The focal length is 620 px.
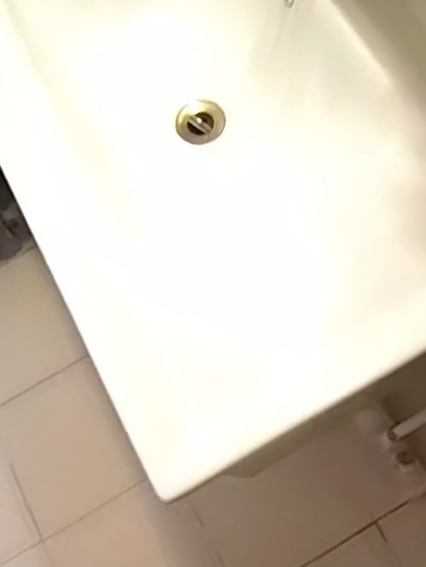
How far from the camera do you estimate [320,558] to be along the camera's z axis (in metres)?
1.18

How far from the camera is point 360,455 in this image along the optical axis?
118.0 centimetres

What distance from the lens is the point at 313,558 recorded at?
1181 millimetres

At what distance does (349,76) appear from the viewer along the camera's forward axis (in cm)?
63.2

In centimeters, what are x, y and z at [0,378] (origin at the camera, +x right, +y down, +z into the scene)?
(-49.4, 22.8, 151.7)

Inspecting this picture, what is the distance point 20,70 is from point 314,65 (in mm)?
323

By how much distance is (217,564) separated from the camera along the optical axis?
3.947 ft

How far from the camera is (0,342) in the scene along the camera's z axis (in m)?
1.52

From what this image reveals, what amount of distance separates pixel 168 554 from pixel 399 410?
53.3 centimetres

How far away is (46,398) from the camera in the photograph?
134.2 cm

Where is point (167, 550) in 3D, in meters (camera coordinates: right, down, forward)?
(-0.084, 0.524, 1.217)

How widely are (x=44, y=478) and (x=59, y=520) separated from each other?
0.290 ft

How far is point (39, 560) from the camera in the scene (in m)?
1.23

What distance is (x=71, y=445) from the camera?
130.4cm

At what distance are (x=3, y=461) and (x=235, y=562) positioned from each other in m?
0.51

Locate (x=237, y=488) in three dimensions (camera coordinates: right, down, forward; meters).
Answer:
(0.054, 0.408, 1.222)
